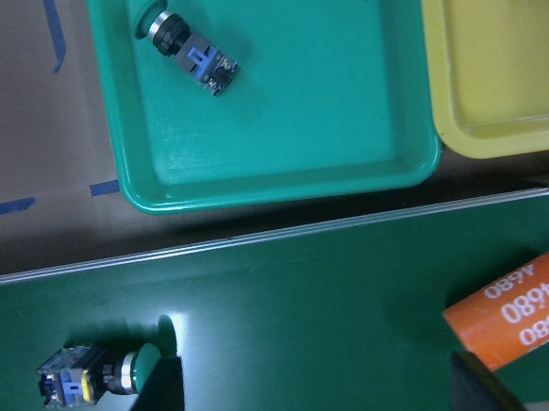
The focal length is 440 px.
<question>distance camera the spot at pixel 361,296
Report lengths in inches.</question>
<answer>The camera is 12.0 in from the spot at pixel 361,296.</answer>
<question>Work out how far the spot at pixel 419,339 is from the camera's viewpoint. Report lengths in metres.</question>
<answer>Depth: 0.307 m.</answer>
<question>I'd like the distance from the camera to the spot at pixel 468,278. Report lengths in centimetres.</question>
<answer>Depth: 29.8 cm.</answer>
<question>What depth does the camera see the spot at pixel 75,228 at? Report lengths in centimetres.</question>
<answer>The depth is 38.6 cm.</answer>
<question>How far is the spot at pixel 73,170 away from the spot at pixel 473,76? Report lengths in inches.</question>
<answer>13.2 in</answer>
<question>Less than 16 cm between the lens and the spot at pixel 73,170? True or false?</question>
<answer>false</answer>
